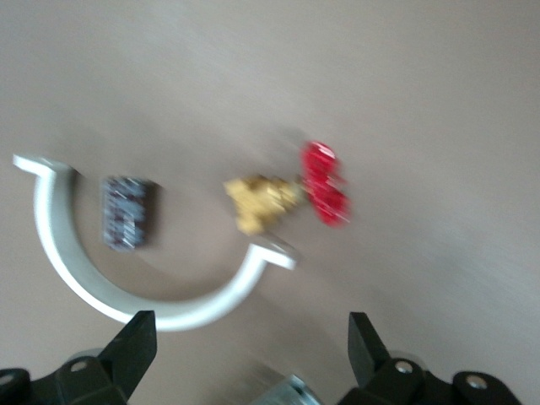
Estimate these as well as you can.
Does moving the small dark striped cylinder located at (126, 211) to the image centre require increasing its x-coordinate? yes
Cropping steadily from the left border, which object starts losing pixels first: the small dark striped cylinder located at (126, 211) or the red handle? the small dark striped cylinder
